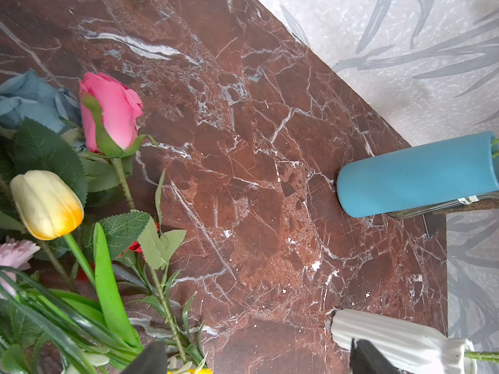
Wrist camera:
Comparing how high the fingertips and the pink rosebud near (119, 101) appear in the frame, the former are lower.
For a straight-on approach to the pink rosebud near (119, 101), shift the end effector 0.108 m left and 0.077 m up.
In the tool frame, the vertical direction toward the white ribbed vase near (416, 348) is down.
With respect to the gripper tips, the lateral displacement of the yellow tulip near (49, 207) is 0.138 m left.
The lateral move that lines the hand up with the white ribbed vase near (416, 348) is 0.198 m right.
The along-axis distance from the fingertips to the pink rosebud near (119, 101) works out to 0.143 m.
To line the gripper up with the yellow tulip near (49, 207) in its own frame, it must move 0.021 m up.
